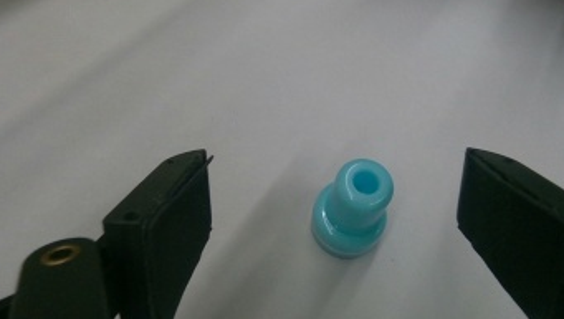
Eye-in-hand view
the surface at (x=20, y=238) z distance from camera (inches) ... 5.1
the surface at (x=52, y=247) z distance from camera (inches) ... 2.6
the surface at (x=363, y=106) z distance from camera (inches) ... 6.6
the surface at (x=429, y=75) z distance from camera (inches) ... 7.1
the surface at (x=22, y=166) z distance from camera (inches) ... 5.7
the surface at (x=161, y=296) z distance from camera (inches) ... 2.7
